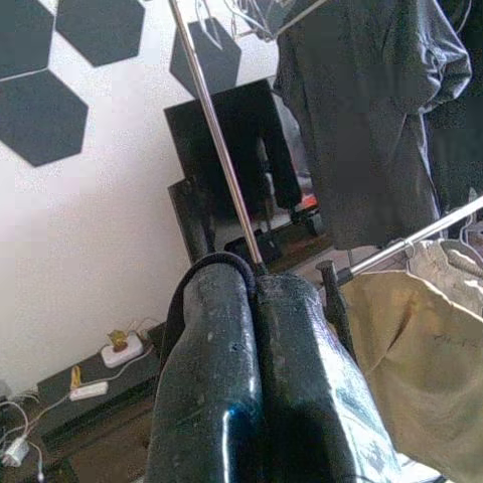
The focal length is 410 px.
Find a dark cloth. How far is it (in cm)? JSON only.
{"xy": [365, 65], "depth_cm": 78.9}
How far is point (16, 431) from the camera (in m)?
1.124
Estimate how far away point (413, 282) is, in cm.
75.0
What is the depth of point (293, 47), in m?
0.890
